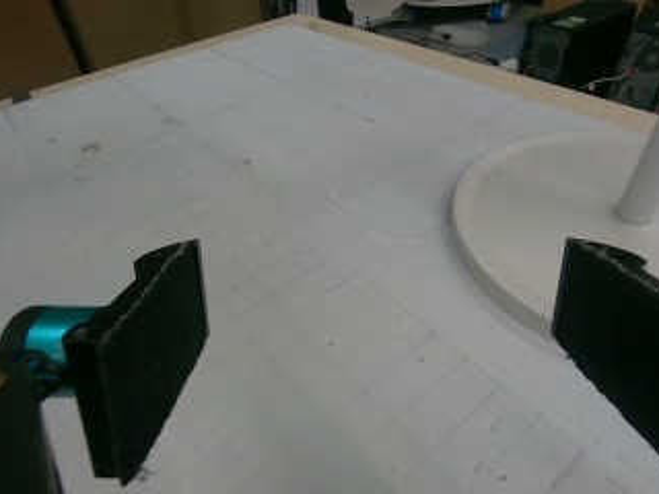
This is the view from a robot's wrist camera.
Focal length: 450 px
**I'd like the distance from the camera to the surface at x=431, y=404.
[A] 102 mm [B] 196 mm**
B

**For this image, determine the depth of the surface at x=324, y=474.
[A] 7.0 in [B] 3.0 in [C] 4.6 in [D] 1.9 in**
A

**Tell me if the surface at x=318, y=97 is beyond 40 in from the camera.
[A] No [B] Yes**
A

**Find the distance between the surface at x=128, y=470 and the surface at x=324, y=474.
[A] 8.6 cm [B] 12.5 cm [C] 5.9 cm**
B

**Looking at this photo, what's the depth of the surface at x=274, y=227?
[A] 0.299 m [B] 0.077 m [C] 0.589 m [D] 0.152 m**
A

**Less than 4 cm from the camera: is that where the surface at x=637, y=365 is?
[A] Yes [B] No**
B

